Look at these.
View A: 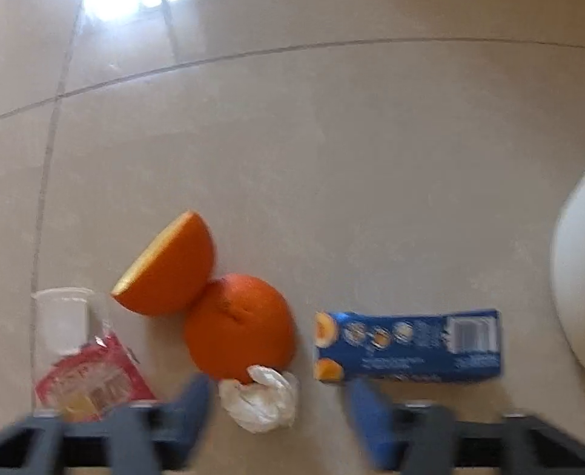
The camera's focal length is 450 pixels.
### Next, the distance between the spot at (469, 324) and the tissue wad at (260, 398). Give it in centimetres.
Approximately 12.8 centimeters

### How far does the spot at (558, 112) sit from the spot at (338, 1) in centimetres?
Approximately 28.3 centimeters

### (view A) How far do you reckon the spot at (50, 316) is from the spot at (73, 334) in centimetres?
Approximately 2.0 centimeters

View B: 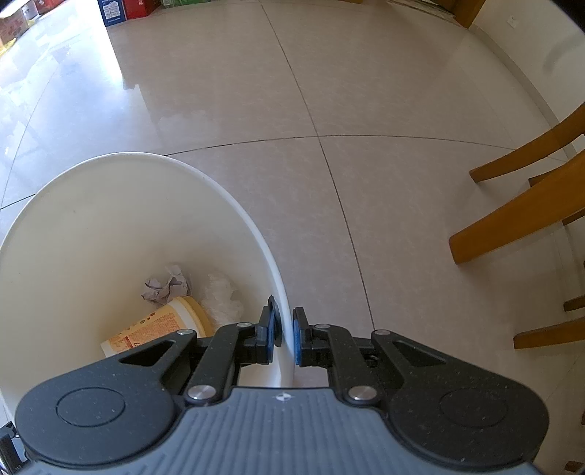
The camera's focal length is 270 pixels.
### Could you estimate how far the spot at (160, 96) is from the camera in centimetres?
Approximately 50.7 centimeters

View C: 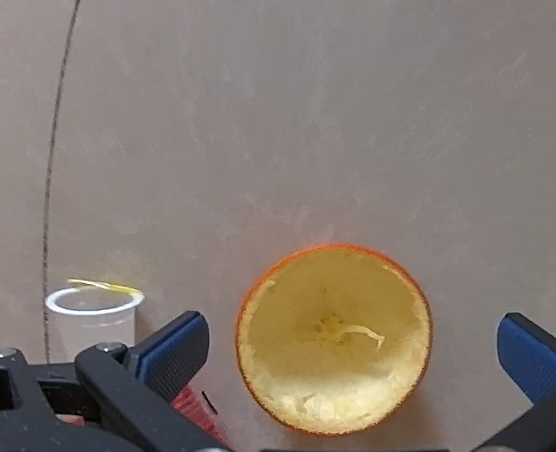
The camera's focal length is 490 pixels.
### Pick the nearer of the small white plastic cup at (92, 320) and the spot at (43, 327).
The small white plastic cup at (92, 320)

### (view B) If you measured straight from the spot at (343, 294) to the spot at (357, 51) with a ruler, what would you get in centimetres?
Approximately 74.2 centimeters

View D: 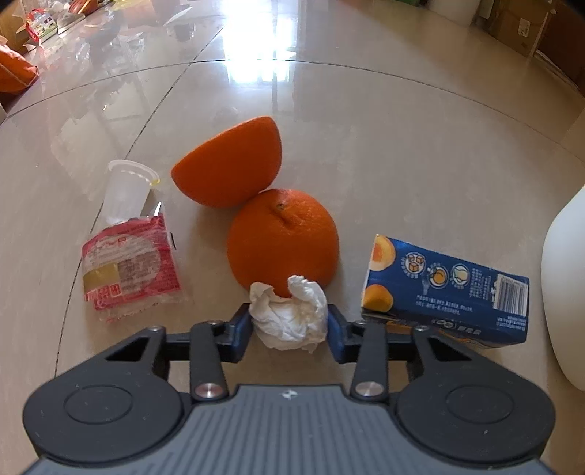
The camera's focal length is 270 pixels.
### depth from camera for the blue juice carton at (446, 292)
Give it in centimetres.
Approximately 12.0 centimeters

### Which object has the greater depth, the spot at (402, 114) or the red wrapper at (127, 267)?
The spot at (402, 114)

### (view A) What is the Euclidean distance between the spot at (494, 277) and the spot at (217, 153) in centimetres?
Approximately 24.8 centimeters

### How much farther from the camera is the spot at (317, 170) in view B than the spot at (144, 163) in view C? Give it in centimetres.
26.0 centimeters

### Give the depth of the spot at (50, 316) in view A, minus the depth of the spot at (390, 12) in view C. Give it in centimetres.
4.2 centimeters

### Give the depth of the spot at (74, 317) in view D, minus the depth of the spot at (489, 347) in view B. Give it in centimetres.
-27.9 centimeters

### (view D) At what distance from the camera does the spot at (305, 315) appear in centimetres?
Approximately 13.0 centimeters

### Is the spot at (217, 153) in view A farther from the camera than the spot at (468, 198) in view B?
No

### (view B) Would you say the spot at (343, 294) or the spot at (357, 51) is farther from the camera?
The spot at (357, 51)

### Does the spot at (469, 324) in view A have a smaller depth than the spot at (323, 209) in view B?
Yes

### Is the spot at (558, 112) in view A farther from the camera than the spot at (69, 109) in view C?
Yes

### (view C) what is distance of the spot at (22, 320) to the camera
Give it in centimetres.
Approximately 22.3 centimeters

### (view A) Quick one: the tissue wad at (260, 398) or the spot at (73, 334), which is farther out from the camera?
The spot at (73, 334)

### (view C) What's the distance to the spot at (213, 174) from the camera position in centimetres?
Approximately 22.7 centimeters

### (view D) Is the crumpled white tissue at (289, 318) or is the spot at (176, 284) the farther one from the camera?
The spot at (176, 284)

